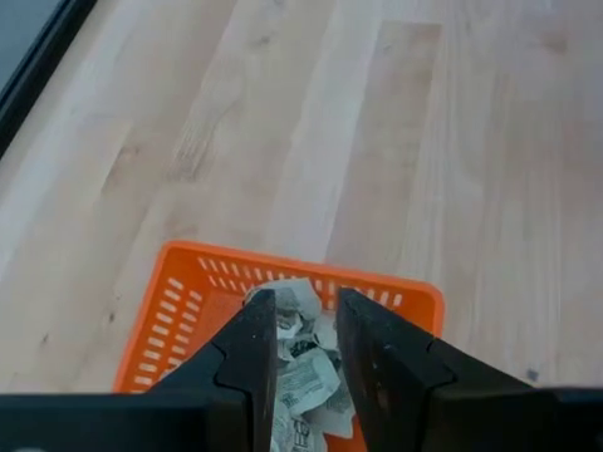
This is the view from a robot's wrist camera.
Which object has the greater depth, the spot at (50, 34) or the spot at (401, 111)?
A. the spot at (50, 34)
B. the spot at (401, 111)
=> A
The spot at (498, 271) closer than 100 mm to the lens?
A. No
B. Yes
=> A
Is it the spot at (589, 308) or the spot at (444, 185) that's farther from the camera?
A. the spot at (589, 308)
B. the spot at (444, 185)
=> B
Quick one: depth of the spot at (383, 146)?
A. 654 mm
B. 306 mm
C. 2989 mm
D. 1399 mm
=> B
Could you estimate how far the spot at (464, 109) is from the camera?
A. 597 mm
B. 166 mm
C. 1133 mm
D. 314 mm
=> D
how far is the spot at (50, 34) from the spot at (444, 185) in real life
A. 386 mm
B. 631 mm
=> A
